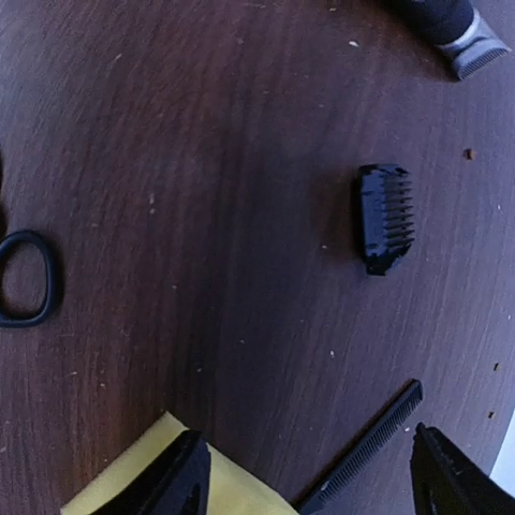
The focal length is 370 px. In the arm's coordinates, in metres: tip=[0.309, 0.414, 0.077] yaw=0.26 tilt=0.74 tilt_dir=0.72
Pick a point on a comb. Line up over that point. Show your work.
Comb: pixel (386, 206)
Spot straight below the gripper: (213, 376)
Gap right in the image: about 0.091 m
Gap up in the image: about 0.068 m
Image right, in the arm's axes = (cos(yaw), sin(yaw)) = (cos(0.26), sin(0.26)) = (0.966, 0.257)
Image up, in the arm's axes = (-sin(yaw), cos(yaw)) = (-0.257, 0.966)
Move = gap right * image right + gap up * image up = 0.091 * (0.966, 0.257) + 0.068 * (-0.257, 0.966) = (0.070, 0.089) m
Goal = tip + move = (0.309, 0.414) + (0.070, 0.089) = (0.379, 0.503) m
Length of the move = sqrt(0.070^2 + 0.089^2) = 0.113 m
Lined up before the move (within 0.02 m)? 0.113 >= 0.02, so no
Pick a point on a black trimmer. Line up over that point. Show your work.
Black trimmer: pixel (451, 24)
Spot straight below the gripper: (213, 376)
Gap right in the image: about 0.131 m
Gap up in the image: about 0.178 m
Image right, in the arm's axes = (cos(yaw), sin(yaw)) = (cos(0.26), sin(0.26)) = (0.966, 0.257)
Image up, in the arm's axes = (-sin(yaw), cos(yaw)) = (-0.257, 0.966)
Move = gap right * image right + gap up * image up = 0.131 * (0.966, 0.257) + 0.178 * (-0.257, 0.966) = (0.081, 0.206) m
Goal = tip + move = (0.309, 0.414) + (0.081, 0.206) = (0.390, 0.620) m
Length of the move = sqrt(0.081^2 + 0.206^2) = 0.221 m
Lined up before the move (within 0.02 m)? 0.221 >= 0.02, so no
